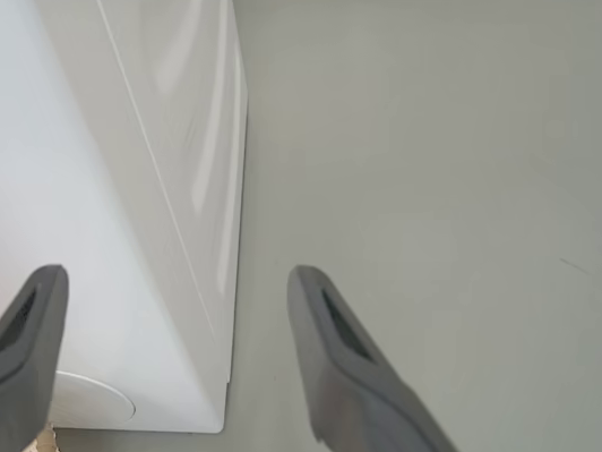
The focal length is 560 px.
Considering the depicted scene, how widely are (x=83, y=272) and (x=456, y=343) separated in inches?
13.51

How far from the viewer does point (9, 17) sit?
15.9 cm

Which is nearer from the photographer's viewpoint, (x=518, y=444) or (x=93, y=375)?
(x=93, y=375)

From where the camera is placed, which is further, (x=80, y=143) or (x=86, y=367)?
(x=86, y=367)

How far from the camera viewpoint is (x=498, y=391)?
473mm

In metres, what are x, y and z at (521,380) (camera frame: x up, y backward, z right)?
(-0.120, -0.477, 0.166)

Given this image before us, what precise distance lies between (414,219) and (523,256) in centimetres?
9.9

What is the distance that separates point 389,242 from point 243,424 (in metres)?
0.229

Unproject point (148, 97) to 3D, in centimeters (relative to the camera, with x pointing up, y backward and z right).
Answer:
(6.4, -26.7, -7.4)

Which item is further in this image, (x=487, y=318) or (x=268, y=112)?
(x=268, y=112)

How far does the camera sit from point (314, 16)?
2.896ft

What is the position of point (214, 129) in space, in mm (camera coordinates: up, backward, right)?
(80, -457, -71)

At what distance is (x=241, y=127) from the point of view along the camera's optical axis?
2.093 ft

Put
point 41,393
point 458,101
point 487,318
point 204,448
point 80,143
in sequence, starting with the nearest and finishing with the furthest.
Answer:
point 41,393 → point 80,143 → point 204,448 → point 487,318 → point 458,101

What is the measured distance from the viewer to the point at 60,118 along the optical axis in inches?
7.46

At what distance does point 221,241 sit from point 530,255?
0.925 ft

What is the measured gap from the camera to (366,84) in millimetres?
750

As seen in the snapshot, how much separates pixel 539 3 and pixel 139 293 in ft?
2.490

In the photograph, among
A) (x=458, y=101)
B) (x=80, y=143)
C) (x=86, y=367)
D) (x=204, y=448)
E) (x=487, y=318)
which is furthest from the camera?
(x=458, y=101)

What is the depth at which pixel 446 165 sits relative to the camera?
64.0 centimetres

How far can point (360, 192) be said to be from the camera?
62.4 centimetres

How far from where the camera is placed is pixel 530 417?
45.8 cm

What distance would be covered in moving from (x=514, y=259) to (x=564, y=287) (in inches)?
1.74
